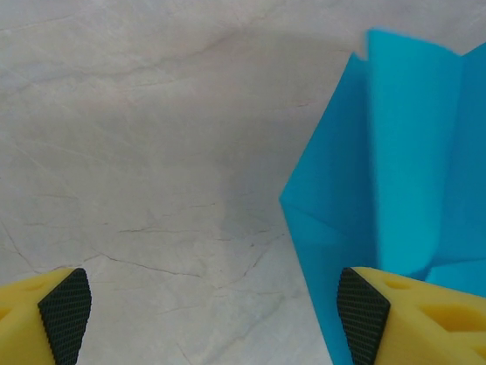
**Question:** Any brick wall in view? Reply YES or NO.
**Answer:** NO

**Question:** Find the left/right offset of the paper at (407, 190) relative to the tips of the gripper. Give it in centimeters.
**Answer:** 7.7cm to the right

